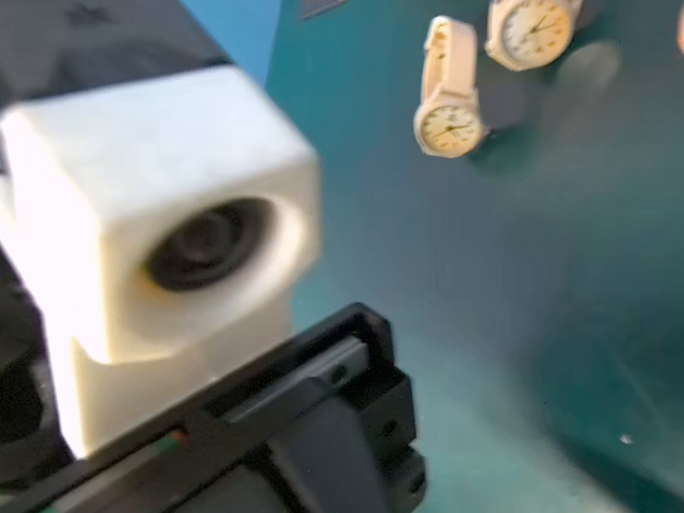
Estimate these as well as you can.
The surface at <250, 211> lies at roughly 8 cm from the camera.
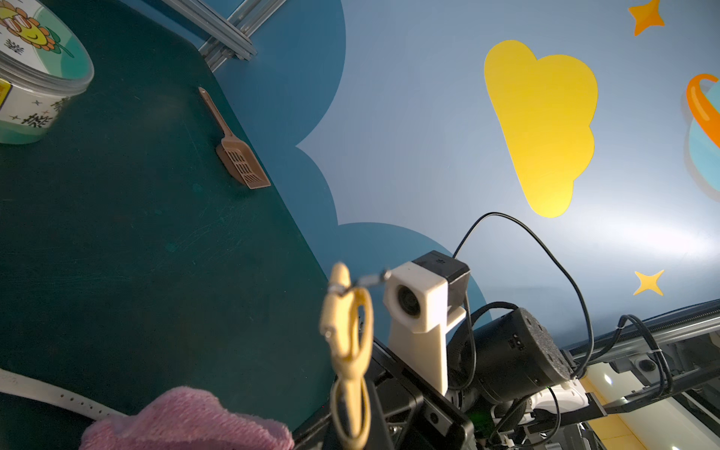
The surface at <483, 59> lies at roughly 50 cm from the camera.
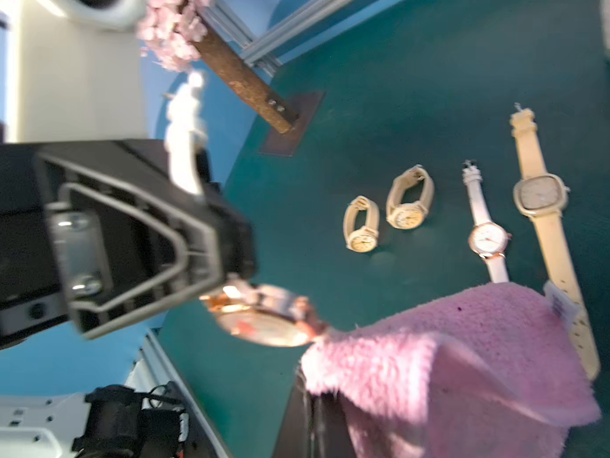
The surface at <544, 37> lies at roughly 32 cm from the camera.
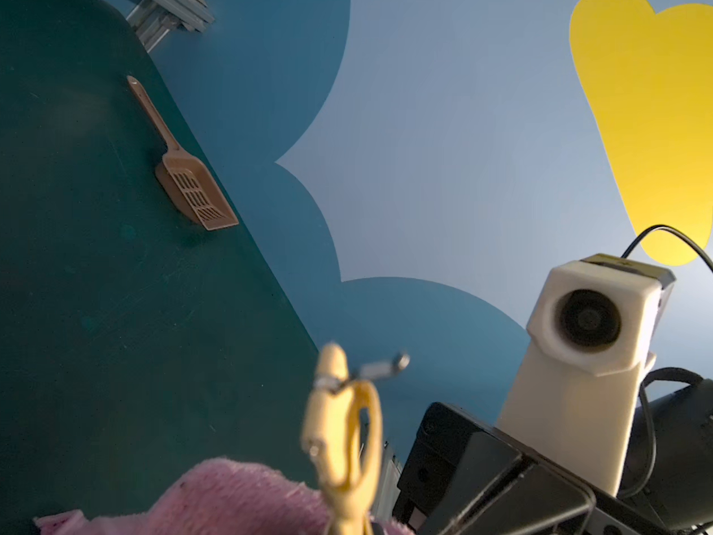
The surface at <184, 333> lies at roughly 39 cm from the camera.
